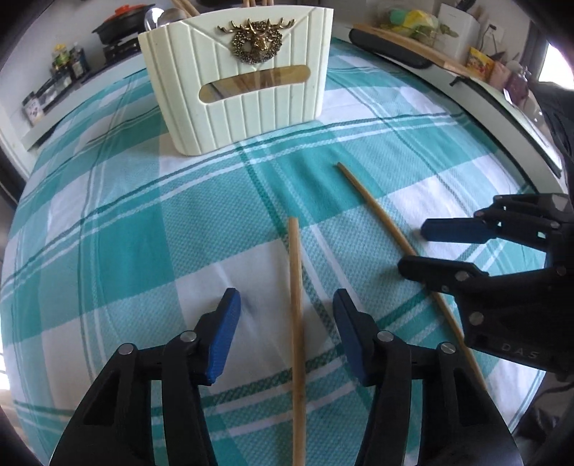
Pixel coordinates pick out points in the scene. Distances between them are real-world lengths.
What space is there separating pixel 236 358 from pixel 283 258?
6.6 centimetres

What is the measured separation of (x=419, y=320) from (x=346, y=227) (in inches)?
3.17

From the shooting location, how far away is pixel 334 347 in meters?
0.109

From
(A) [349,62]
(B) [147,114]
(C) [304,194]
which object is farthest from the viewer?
(A) [349,62]

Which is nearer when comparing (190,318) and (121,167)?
(190,318)

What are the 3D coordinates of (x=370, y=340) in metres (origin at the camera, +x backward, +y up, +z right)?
(-0.075, -0.040, 0.033)

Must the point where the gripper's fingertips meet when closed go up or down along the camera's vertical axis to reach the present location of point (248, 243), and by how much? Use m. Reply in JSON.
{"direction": "up", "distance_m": 0.031}

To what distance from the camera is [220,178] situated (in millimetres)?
165

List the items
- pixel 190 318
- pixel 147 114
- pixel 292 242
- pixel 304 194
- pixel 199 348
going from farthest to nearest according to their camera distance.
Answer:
1. pixel 147 114
2. pixel 304 194
3. pixel 292 242
4. pixel 190 318
5. pixel 199 348

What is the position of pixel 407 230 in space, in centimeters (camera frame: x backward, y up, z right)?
(-14.7, 0.5, 9.0)

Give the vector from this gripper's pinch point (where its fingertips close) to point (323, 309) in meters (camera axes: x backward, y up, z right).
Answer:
(0.011, -0.006, 0.022)

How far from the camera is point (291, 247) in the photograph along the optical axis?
136 millimetres

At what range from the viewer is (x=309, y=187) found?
16.3 centimetres

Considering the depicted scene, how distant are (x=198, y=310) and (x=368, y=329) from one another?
3.68 inches

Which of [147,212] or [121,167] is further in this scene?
[121,167]

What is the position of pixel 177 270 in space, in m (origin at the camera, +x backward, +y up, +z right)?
(-0.130, -0.021, -0.070)

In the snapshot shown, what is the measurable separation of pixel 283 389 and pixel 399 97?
0.376m

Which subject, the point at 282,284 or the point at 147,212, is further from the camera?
the point at 147,212

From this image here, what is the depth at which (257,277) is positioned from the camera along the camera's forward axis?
0.129 m

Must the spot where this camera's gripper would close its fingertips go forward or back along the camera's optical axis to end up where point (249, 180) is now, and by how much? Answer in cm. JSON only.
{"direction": "forward", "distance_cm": 3.5}

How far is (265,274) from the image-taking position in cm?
13.0

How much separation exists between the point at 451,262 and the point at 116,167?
0.982 feet

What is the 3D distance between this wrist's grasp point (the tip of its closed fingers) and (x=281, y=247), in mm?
29

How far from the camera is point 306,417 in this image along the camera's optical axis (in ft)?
0.294

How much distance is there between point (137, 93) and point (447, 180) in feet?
1.652

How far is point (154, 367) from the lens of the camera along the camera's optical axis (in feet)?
0.205

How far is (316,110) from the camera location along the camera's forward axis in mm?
199
